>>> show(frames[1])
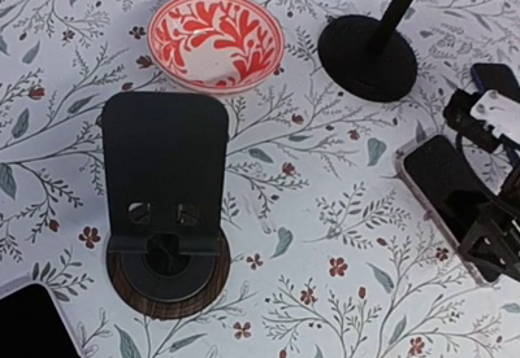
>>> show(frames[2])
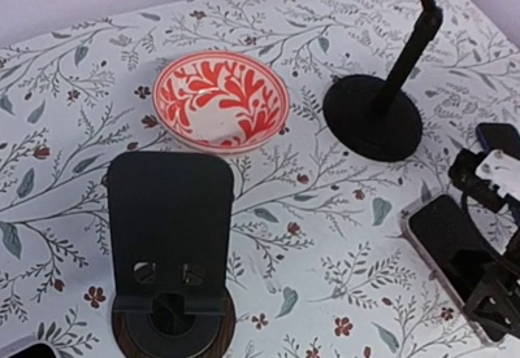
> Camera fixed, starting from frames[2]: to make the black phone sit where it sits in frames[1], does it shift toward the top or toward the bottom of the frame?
toward the top
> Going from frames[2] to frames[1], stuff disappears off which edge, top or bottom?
top
